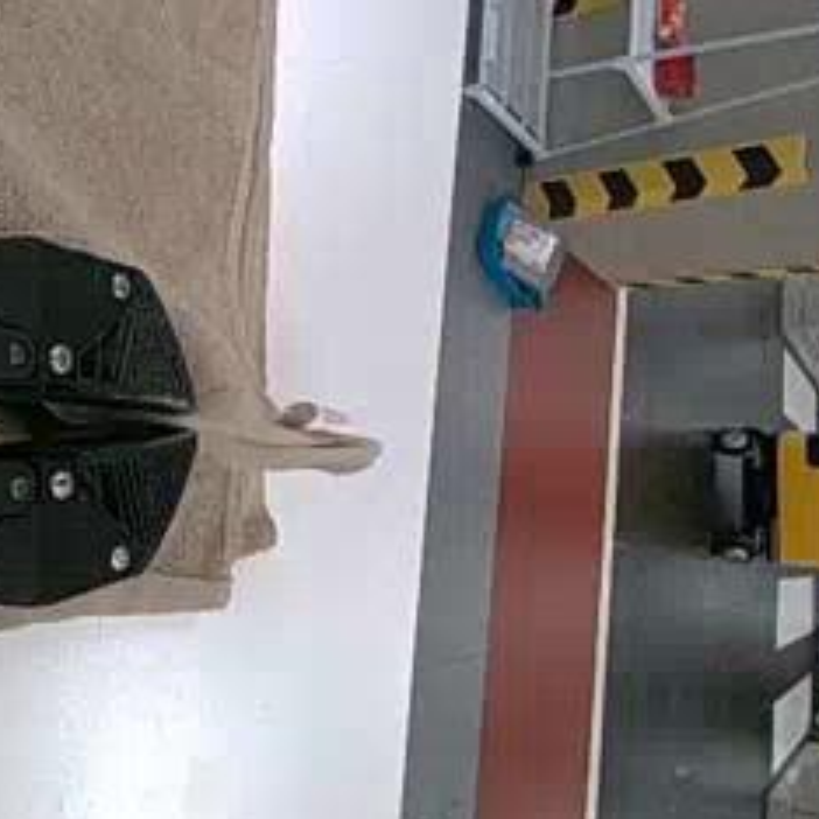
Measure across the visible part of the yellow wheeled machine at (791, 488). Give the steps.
True span ≈ 70.4 cm
Edges: (791, 432), (791, 565)
Span in the image = 565 - 432 = 133 px
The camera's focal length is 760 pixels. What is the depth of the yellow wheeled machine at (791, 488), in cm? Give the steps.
Depth = focal length · true span / span in the image = 760 · 70.4 / 133 = 402.3 cm
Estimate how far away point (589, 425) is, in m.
2.783
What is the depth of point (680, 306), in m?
3.757
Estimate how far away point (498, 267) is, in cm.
208.3
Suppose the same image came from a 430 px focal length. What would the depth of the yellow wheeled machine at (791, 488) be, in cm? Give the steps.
Depth = focal length · true span / span in the image = 430 · 70.4 / 133 = 227.6 cm
